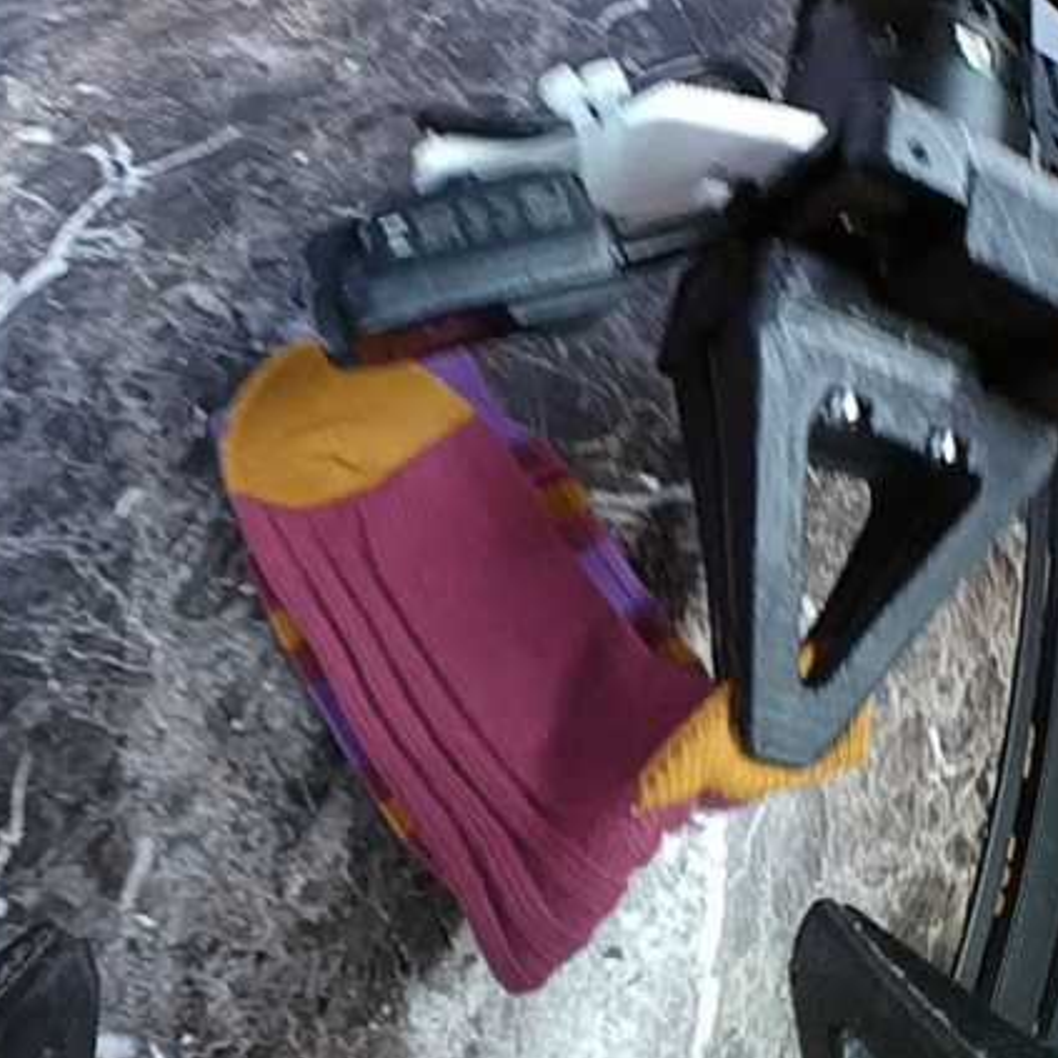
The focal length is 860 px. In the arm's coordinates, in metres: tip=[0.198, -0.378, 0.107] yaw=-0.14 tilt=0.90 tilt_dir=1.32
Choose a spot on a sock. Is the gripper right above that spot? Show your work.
Sock: at (529, 719)
Spot straight below the gripper: (384, 950)
Gap right in the picture: about 0.030 m
Gap up in the picture: about 0.050 m
Picture right, in the arm's axes = (cos(yaw), sin(yaw)) = (cos(-0.14), sin(-0.14)) = (0.990, -0.140)
Picture up, in the arm's axes = (-sin(yaw), cos(yaw)) = (0.140, 0.990)
Move = gap right * picture right + gap up * picture up = 0.030 * (0.990, -0.140) + 0.050 * (0.140, 0.990) = (0.037, 0.045) m
Target = tip + move = (0.198, -0.378) + (0.037, 0.045) = (0.235, -0.333) m
Length of the move = sqrt(0.037^2 + 0.045^2) = 0.058 m
Lined up (within 0.02 m)? 0.058 >= 0.02, so no
